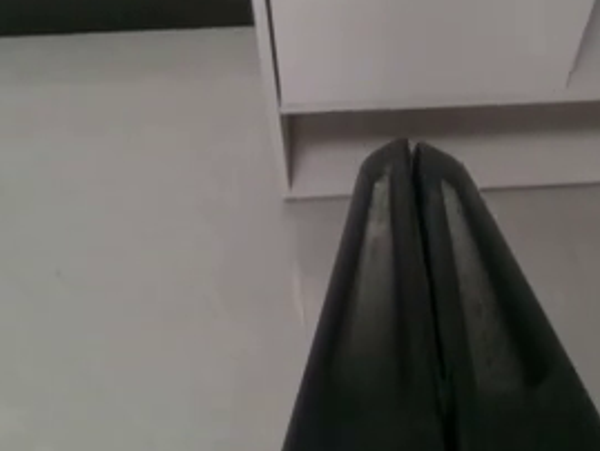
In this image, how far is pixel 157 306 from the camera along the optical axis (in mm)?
609

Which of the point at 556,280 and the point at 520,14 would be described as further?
the point at 556,280

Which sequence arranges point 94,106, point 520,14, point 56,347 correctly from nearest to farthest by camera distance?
point 520,14 < point 56,347 < point 94,106

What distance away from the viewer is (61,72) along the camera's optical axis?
74.8cm

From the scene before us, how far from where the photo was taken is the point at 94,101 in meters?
0.728

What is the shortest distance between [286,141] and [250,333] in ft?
0.523

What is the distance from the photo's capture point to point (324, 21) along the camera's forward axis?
0.491 meters

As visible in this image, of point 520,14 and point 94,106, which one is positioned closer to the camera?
point 520,14

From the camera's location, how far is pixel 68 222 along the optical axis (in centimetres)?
65.6

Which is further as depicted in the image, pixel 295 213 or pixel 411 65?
pixel 295 213

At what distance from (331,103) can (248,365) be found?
21.2cm

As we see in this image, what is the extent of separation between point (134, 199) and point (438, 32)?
314 millimetres

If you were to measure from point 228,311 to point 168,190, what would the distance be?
135 millimetres

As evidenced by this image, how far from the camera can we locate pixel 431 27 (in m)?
0.498

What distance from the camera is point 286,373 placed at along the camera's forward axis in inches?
22.69

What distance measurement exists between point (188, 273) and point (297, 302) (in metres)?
0.096

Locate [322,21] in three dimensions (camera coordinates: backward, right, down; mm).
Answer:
(-491, 15, -138)

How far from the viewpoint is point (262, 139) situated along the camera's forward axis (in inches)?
27.50

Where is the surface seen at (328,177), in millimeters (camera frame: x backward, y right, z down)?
(-658, 26, -43)

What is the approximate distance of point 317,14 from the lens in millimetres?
487

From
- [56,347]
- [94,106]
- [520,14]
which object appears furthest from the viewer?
[94,106]

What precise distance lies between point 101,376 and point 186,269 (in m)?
0.108

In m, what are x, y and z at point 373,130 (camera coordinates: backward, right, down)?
(-0.683, 0.069, -0.089)
